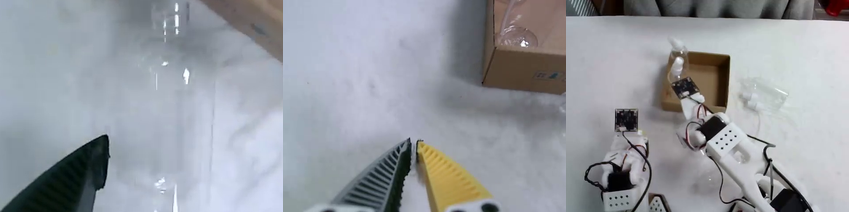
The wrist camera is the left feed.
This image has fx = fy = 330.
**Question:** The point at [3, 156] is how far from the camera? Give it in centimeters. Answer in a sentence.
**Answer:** The depth of the point at [3, 156] is 20.4 centimetres.

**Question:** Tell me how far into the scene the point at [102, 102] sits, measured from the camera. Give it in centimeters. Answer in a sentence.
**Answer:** The estimated depth of the point at [102, 102] from the camera is 19.6 centimetres.

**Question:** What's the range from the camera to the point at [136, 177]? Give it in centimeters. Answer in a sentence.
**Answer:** The distance between the lens and the point at [136, 177] is 19.6 centimetres.

